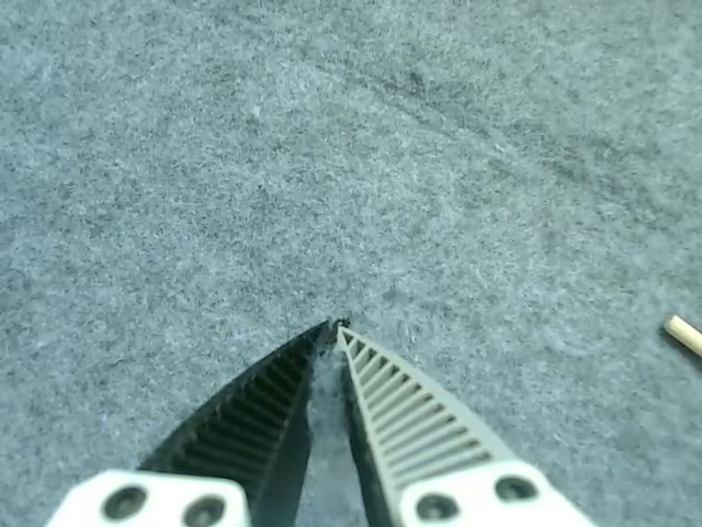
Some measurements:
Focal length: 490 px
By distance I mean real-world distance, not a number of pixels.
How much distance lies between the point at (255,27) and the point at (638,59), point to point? 14.1 centimeters
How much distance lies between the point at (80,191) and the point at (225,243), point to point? 6.0 centimeters
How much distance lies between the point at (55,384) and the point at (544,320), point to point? 16.5 centimeters
